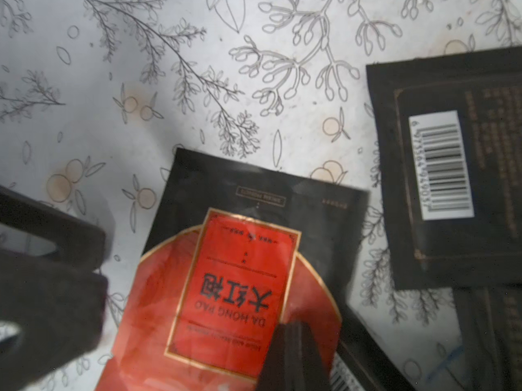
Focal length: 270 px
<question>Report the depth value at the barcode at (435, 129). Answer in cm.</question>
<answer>9.8 cm.</answer>
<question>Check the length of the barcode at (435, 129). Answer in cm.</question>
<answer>3.6 cm.</answer>
